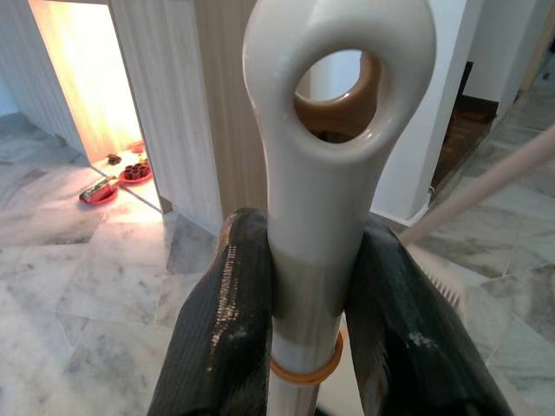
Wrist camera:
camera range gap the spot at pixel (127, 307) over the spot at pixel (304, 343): 89.7 centimetres
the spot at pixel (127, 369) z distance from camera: 84.7 centimetres
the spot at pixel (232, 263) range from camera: 7.0 centimetres
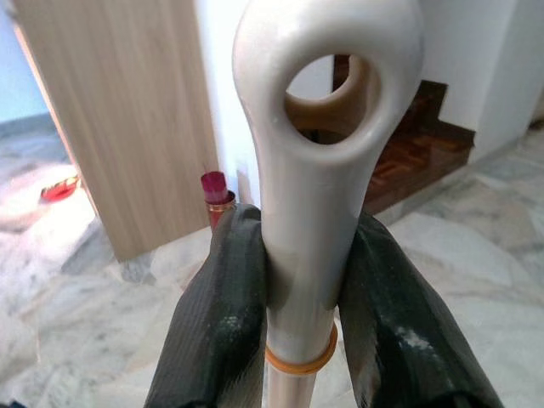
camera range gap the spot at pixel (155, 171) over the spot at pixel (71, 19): 26.8 centimetres
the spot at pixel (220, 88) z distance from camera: 101.1 centimetres
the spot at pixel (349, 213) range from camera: 6.7 centimetres
